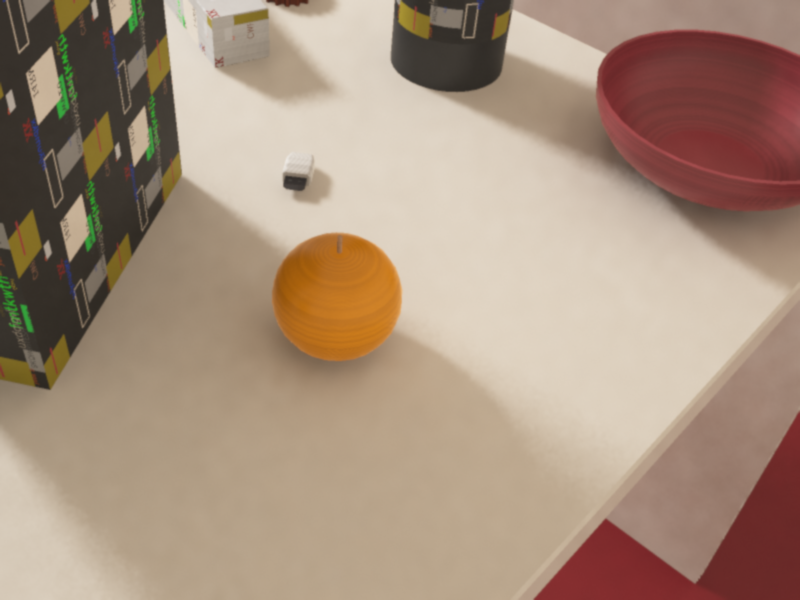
Of the bowl @ (706, 116) and the surface at (307, 325), the camera is closer to the surface at (307, 325).
The plug @ (298, 171) is at a depth of 610 mm.
In this image, the depth of the surface at (675, 95) is roughly 702 mm.
The surface at (573, 525) is at a depth of 449 mm.
The camera depth at the surface at (633, 179) is 649 mm.
In this image, the depth of the surface at (487, 21) is roughly 675 mm.
From the viewpoint of this photo, the surface at (522, 124) is 686 mm away.
